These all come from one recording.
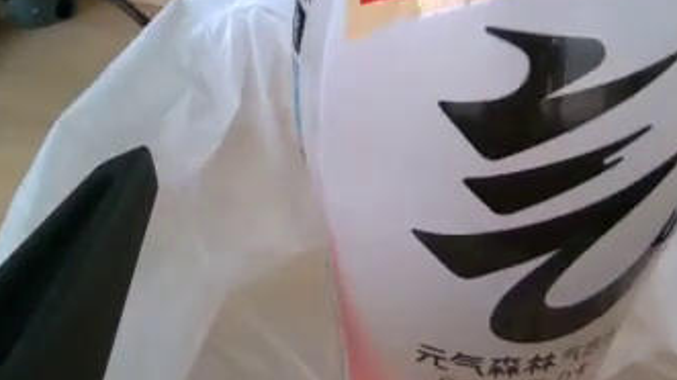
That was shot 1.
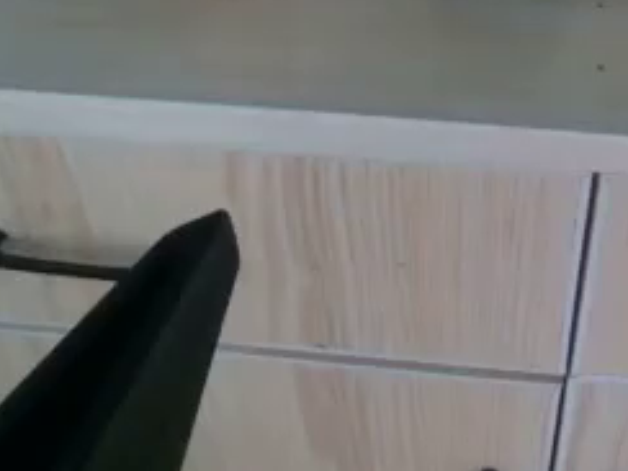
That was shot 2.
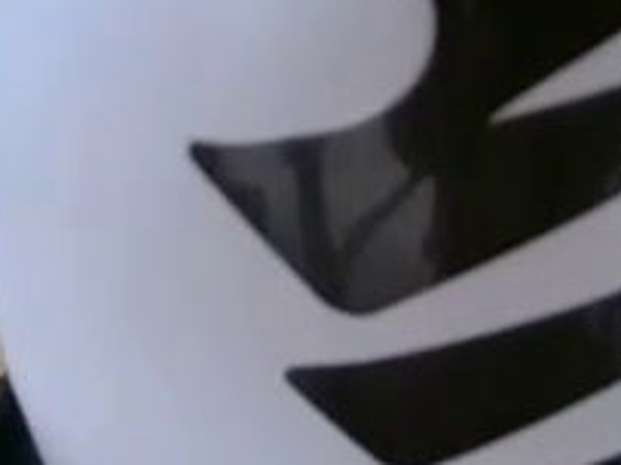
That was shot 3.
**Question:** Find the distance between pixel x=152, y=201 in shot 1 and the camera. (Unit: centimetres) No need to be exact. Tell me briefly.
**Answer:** 12 cm, roughly.

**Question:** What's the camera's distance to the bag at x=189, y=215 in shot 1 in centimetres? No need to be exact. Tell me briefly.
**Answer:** 18 cm or so.

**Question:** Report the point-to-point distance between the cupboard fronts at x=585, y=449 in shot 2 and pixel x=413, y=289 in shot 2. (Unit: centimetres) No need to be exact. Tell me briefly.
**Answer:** 17 cm or so.

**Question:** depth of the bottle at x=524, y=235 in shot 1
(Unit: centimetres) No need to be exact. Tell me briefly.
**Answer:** The depth is 9 cm.

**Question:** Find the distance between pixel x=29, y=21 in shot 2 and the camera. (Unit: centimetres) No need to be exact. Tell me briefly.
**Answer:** Depth: 43 cm.

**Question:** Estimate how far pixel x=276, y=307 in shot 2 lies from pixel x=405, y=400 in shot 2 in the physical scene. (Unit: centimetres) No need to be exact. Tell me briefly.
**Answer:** 10 cm

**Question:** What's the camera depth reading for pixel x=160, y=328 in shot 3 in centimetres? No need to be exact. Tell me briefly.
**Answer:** Close to 6 cm.

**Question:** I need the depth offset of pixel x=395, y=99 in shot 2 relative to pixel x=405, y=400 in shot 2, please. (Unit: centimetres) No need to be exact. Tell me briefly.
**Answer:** Close to -13 cm.

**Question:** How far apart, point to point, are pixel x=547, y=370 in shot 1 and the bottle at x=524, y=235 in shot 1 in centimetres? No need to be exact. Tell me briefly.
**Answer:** Roughly 3 cm in a straight line.

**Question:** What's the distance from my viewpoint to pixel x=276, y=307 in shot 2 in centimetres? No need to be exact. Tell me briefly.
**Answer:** Depth: 44 cm.

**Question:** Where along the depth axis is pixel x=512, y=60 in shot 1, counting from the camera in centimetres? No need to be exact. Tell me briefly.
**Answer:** 7 cm.

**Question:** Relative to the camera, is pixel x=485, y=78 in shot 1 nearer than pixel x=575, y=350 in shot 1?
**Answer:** Yes.

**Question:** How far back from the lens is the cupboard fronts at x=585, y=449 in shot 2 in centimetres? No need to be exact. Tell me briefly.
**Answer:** That's 49 cm.

